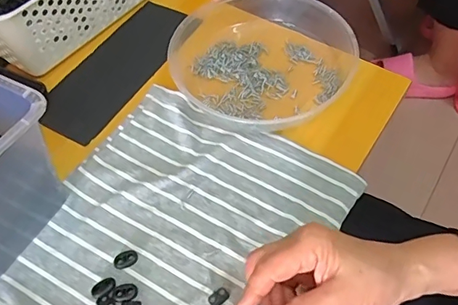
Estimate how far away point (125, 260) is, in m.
0.438
